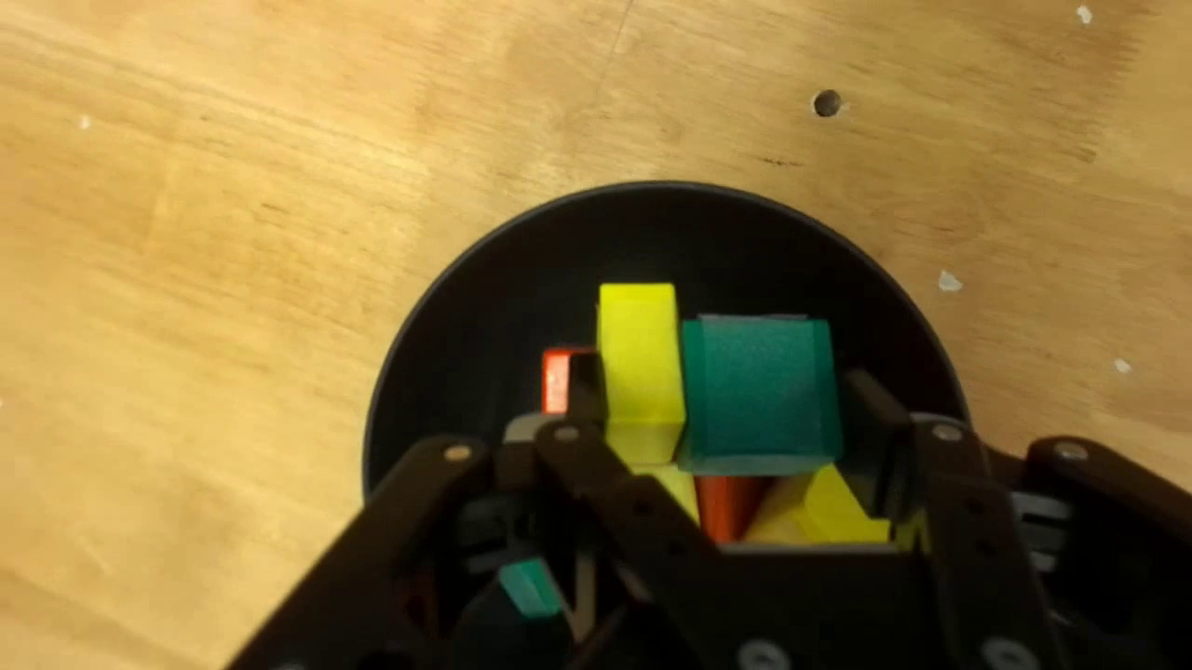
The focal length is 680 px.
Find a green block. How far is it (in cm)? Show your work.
Position in the image: (759, 375)
Edge pixels: (760, 317), (760, 475)
Span in the image = 475 - 317 = 158 px
Real span ≈ 3.7 cm
Depth = focal length * real span / span in the image = 680 * 3.7 / 158 = 15.9 cm
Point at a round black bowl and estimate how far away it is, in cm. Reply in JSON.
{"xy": [825, 282], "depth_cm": 20.7}
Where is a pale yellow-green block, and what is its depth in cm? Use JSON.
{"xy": [639, 310], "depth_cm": 17.0}
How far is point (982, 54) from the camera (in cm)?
23.5
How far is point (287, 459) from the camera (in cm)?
27.9
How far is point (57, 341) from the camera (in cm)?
29.2
